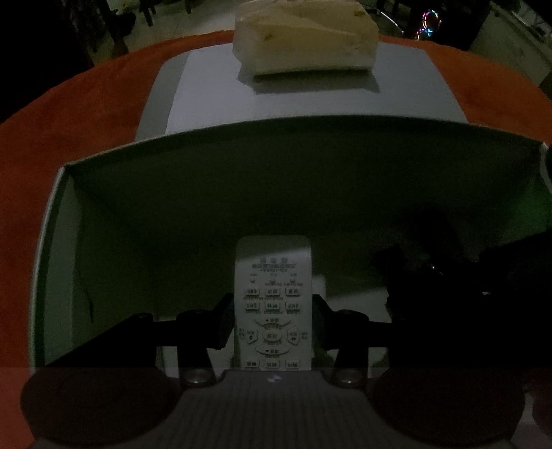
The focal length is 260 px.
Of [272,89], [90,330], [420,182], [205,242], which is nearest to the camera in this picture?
[90,330]

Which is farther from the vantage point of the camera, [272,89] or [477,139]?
[272,89]

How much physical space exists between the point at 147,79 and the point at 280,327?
339 millimetres

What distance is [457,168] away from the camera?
0.451 ft

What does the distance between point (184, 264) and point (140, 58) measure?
13.40 inches

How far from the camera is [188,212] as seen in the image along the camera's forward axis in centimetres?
15.1

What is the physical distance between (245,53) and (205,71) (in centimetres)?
5.9

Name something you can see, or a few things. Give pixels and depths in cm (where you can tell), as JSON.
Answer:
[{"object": "white wrapped tissue pack", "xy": [304, 38], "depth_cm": 20.3}, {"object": "white remote control", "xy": [273, 273], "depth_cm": 12.6}, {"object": "open white box", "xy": [242, 180], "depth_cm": 13.3}, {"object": "orange table cover", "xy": [69, 121]}, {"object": "dark mass", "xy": [449, 276]}]

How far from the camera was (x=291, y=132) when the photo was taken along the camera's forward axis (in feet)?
0.356

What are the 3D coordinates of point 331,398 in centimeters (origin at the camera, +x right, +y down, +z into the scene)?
(1.3, 3.9, 5.4)

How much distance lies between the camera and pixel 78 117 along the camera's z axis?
24.8 cm

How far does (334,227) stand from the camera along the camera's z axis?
7.48 inches

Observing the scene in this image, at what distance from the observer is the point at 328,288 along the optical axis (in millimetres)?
179

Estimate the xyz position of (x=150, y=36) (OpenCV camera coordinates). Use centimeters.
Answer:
(-85.0, -137.7, 116.0)

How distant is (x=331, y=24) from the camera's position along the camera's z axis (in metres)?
0.186

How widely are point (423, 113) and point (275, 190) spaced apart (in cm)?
20.4

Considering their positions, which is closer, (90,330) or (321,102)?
(90,330)

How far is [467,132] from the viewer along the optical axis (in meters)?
0.108
